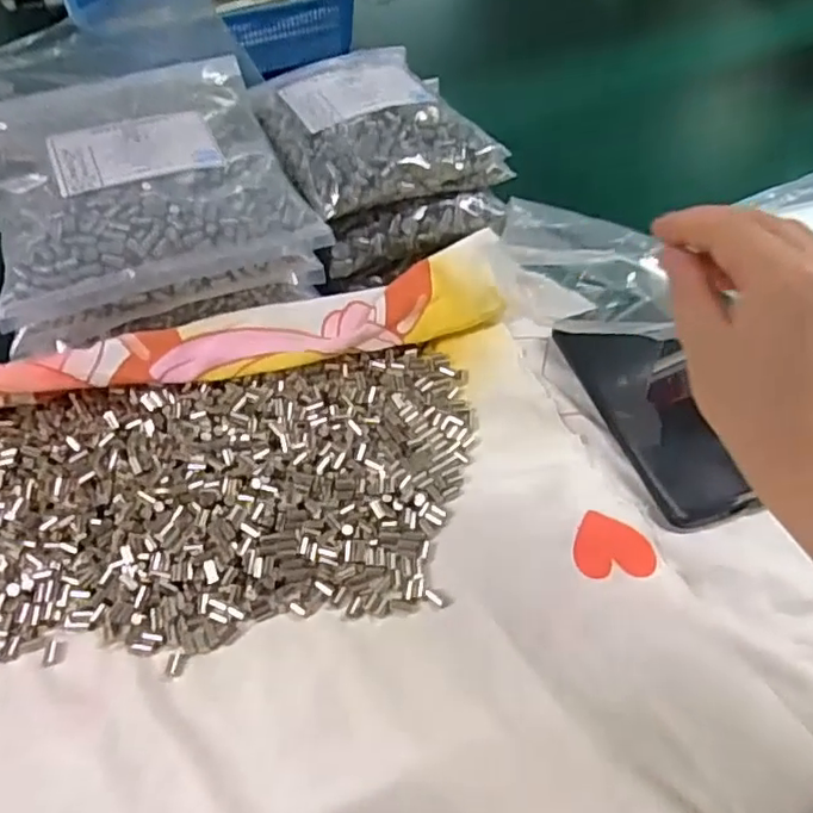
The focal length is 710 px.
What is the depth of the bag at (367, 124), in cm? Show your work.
Edges: (296, 187), (503, 145)
Real span ≈ 15.3 cm
Span in pixels = √((503 - 296)² + (187 - 145)²) = 211 px
Distance = focal length × real span / span in pixels = 710 × 15.3 / 211 = 51.5 cm
